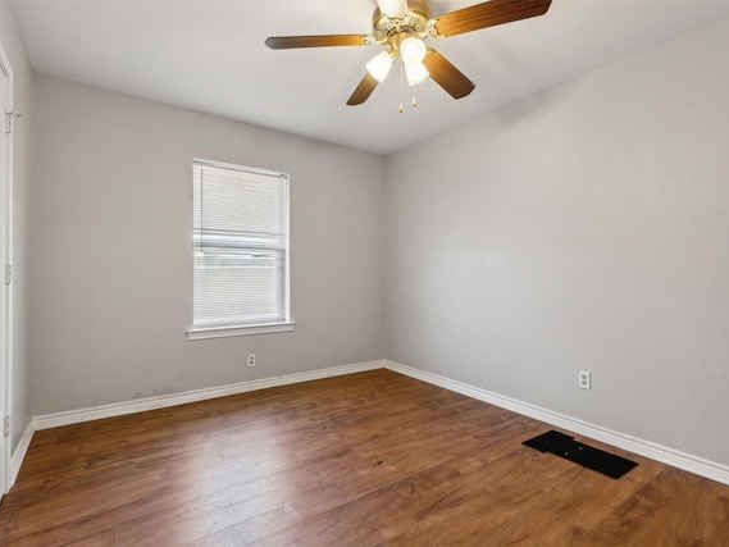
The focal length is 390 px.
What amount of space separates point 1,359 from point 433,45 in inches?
113

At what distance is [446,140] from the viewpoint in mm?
3774

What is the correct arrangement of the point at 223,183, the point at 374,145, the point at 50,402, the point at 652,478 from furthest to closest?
the point at 374,145
the point at 223,183
the point at 50,402
the point at 652,478

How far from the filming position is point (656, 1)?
203cm

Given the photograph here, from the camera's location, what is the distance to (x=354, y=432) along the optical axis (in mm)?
2708

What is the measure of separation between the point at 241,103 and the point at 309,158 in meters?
0.97

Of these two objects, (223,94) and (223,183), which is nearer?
(223,94)

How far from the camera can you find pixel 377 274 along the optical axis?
177 inches

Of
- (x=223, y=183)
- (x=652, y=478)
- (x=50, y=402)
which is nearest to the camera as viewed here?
(x=652, y=478)

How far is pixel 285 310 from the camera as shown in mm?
3901

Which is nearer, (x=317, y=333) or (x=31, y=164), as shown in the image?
(x=31, y=164)

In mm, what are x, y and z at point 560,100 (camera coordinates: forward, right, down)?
(2872, 1440, -1274)

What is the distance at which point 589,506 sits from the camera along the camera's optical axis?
1888 millimetres

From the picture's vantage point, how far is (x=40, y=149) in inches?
106

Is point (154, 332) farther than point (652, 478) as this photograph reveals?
Yes

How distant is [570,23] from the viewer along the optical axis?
2.19 meters

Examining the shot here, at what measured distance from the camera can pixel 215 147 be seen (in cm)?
341

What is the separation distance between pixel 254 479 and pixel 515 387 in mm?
2127

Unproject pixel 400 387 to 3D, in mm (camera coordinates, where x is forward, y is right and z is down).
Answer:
(3753, 344, 1106)

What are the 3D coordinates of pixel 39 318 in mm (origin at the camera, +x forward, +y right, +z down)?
(2669, -2288, 315)

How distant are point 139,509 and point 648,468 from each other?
2.75m

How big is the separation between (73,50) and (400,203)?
9.88ft

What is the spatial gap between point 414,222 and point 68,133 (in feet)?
10.0
